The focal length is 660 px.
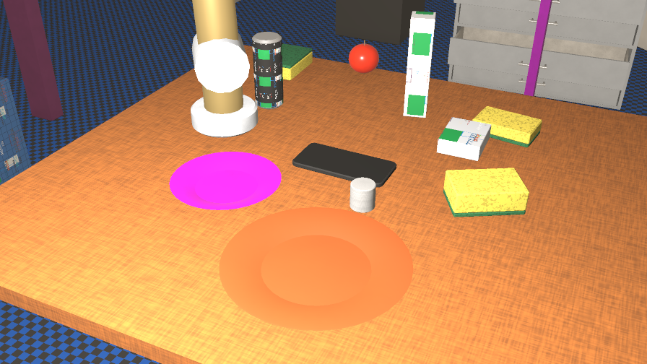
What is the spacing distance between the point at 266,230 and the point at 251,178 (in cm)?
14.9

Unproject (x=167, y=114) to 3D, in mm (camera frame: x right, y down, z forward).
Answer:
(-287, -124, 1216)

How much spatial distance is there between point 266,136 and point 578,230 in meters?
0.528

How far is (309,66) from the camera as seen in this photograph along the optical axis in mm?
1415

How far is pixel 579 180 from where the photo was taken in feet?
3.375

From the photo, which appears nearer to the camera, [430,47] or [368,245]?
[368,245]

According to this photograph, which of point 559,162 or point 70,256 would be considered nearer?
point 70,256

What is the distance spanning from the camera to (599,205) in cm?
96.9

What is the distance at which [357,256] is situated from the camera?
33.76 inches

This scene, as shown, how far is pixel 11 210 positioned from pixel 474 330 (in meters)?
0.662

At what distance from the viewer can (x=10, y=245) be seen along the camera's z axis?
0.881 m

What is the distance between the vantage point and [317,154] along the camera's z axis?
3.527ft

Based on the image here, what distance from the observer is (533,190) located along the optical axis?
1.003 meters

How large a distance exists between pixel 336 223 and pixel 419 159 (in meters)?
0.239

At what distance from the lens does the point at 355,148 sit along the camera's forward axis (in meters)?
1.111

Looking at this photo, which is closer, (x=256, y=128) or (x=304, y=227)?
(x=304, y=227)

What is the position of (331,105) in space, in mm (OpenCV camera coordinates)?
(16, -144, 1251)
